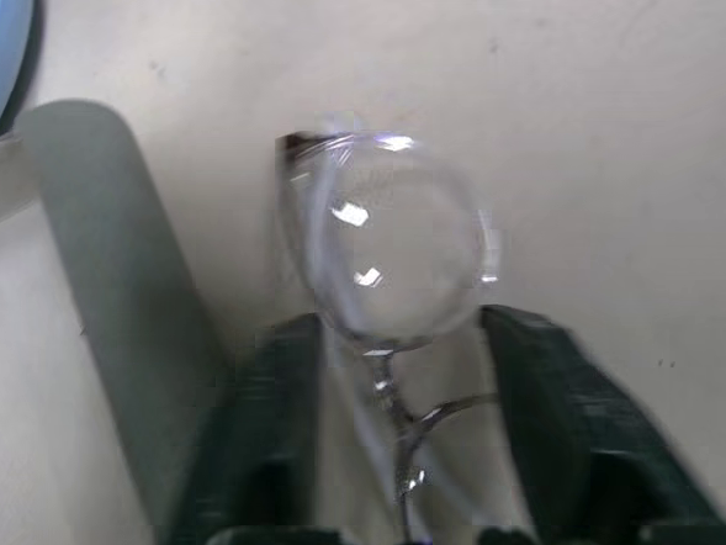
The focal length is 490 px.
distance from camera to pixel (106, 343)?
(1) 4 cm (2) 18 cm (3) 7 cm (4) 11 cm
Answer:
(4) 11 cm
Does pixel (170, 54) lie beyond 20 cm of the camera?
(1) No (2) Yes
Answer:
(1) No
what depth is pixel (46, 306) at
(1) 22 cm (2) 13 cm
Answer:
(2) 13 cm
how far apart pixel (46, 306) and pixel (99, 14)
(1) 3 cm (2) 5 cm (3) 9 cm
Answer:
(3) 9 cm
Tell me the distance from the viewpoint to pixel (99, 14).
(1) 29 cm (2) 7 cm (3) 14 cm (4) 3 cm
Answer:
(3) 14 cm
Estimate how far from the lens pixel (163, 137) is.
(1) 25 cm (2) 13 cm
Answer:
(2) 13 cm
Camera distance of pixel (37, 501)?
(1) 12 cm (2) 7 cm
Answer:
(1) 12 cm
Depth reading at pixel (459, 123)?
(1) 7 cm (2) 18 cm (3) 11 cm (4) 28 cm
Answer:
(3) 11 cm
